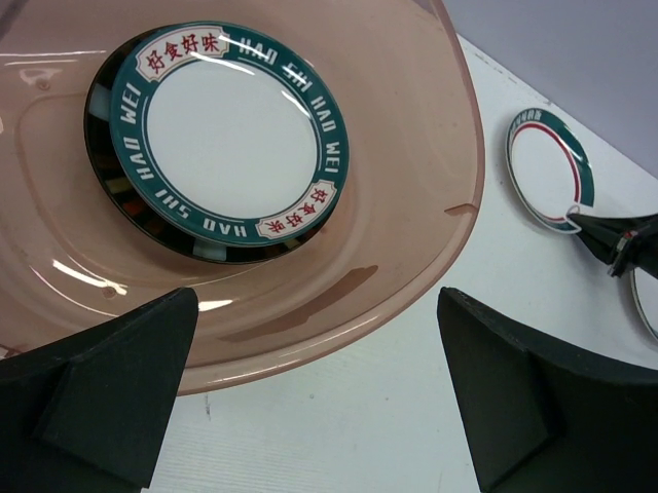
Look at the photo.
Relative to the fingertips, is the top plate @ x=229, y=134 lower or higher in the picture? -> Higher.
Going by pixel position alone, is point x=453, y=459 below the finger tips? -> Yes.
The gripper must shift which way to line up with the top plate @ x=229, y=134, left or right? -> Left.
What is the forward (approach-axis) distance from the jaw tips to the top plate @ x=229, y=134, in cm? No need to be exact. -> About 21 centimeters.
